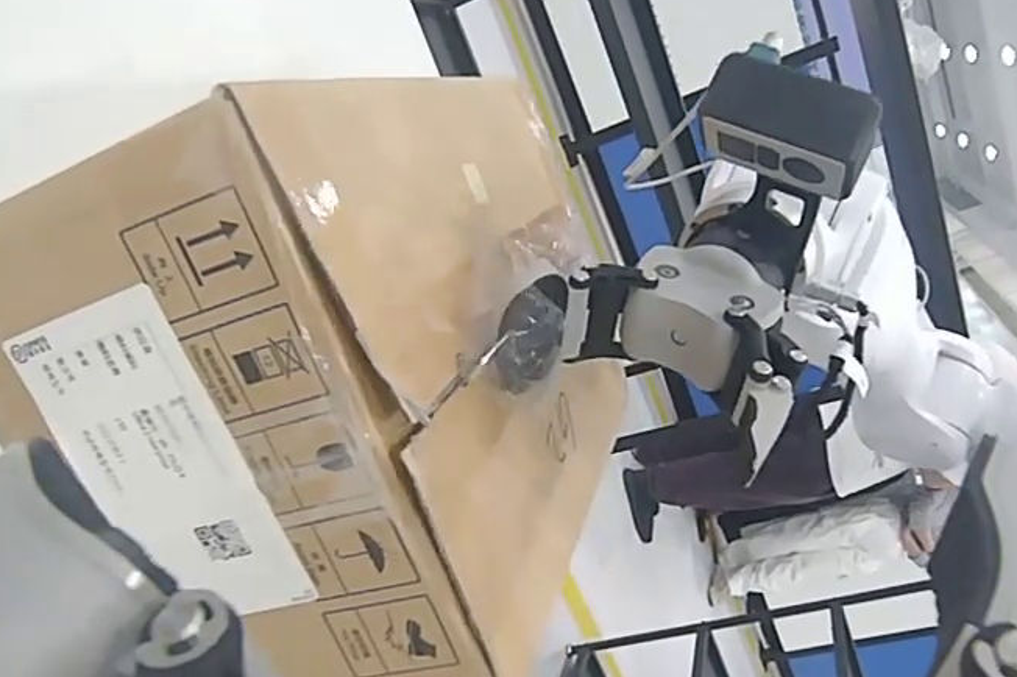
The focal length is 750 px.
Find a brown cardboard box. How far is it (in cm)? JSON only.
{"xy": [239, 308], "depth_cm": 23.8}
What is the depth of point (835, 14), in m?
2.82
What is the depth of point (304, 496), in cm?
26.4
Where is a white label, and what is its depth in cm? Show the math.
Position in the image: (120, 400)
Edges: (72, 310), (238, 611)
Size in pixels = sqrt((238 - 72)^2 + (611 - 310)^2) = 344 px
Actual size: about 12.6 cm
Distance = focal length * actual size / size in pixels = 750 * 12.6 / 344 = 27.5 cm
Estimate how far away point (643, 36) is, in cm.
119.2
